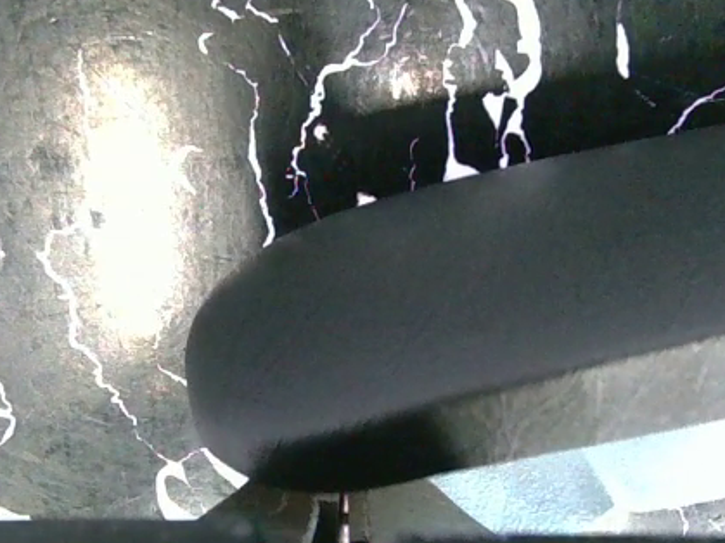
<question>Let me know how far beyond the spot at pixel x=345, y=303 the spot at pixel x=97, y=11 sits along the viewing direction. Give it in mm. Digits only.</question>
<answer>35</answer>
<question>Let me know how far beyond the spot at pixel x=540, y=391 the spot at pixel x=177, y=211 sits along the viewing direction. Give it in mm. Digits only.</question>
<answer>63</answer>
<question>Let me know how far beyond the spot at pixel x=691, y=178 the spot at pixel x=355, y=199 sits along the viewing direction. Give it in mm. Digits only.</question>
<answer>45</answer>
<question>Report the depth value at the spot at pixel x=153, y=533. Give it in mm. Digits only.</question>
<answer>33</answer>
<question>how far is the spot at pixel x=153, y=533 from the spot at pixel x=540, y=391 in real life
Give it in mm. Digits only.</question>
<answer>54</answer>
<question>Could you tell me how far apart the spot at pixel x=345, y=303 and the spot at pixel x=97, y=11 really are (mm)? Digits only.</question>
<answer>77</answer>
